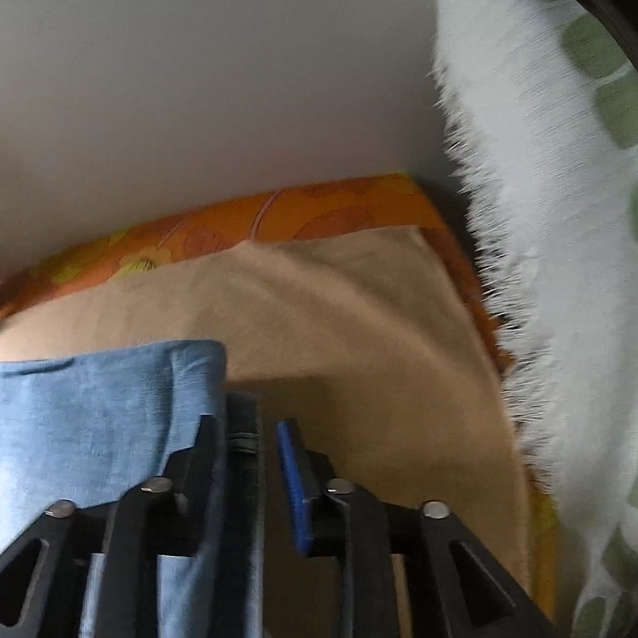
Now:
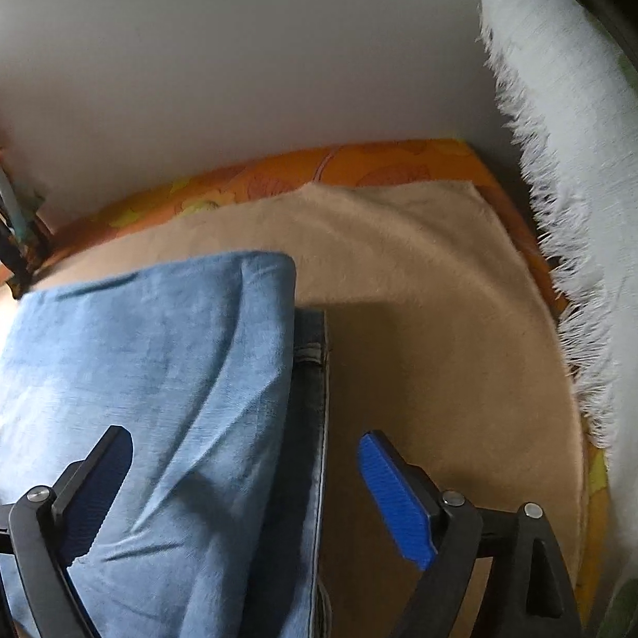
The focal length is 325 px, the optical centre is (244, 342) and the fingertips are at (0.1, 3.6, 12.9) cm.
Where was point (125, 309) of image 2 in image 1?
[66, 397]
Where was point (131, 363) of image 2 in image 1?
[78, 455]
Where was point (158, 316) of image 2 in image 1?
[98, 408]
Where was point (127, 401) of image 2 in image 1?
[78, 494]
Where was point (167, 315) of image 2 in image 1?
[106, 408]
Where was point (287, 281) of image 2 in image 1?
[217, 375]
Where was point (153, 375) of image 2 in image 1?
[99, 468]
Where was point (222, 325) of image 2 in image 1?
[157, 421]
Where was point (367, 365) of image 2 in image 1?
[305, 442]
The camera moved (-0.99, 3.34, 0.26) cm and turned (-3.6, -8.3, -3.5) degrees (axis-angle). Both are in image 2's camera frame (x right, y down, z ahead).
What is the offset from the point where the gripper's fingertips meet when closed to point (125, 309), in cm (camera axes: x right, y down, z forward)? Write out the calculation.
Match in image 1: (66, 397)
Lens distortion: too large to triangulate
Depth ≈ 18.1 cm
Right of the camera ≈ -7.0 cm
Down from the camera ≈ -1.9 cm
From the fingertips = (right, down, depth) − fingertips = (-7.0, -1.9, 18.1) − (0.1, 3.6, 12.9) = (-7.1, -5.5, 5.2) cm
Between the fingers? no
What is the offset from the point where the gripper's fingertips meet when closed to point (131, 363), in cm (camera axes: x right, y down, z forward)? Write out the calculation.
Match in image 1: (78, 455)
Lens distortion: too large to triangulate
Depth ≈ 16.2 cm
Right of the camera ≈ -5.9 cm
Down from the camera ≈ 1.1 cm
From the fingertips = (right, down, depth) − fingertips = (-5.9, 1.1, 16.2) − (0.1, 3.6, 12.9) = (-6.0, -2.5, 3.3) cm
Between the fingers? no
